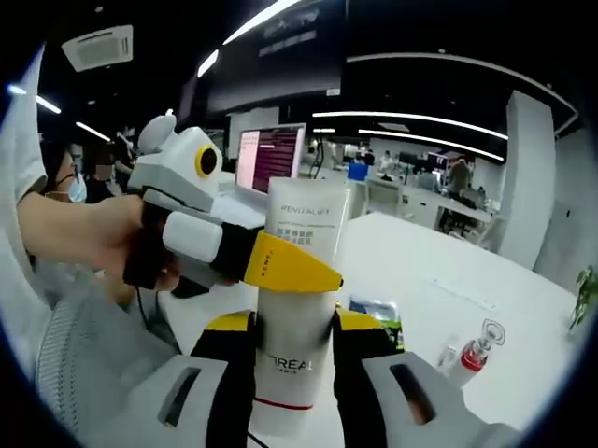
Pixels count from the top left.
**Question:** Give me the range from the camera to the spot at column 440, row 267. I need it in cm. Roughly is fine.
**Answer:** 55 cm

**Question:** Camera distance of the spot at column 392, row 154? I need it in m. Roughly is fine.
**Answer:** 5.32 m

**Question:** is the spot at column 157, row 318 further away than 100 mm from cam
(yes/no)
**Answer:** Yes

